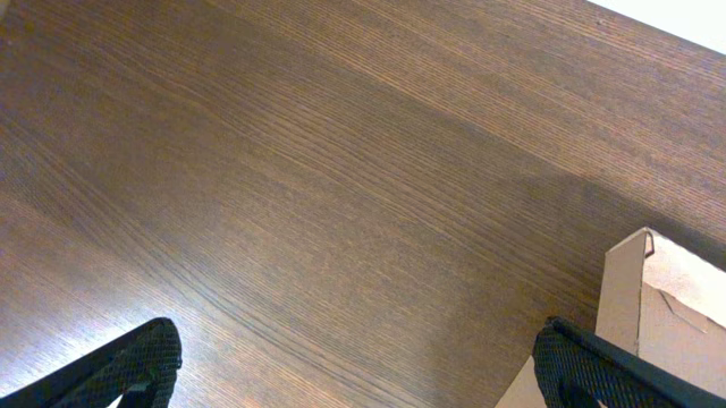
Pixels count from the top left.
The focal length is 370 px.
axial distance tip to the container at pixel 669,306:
16.1cm
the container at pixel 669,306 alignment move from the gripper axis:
25.1cm to the right, 13.4cm down
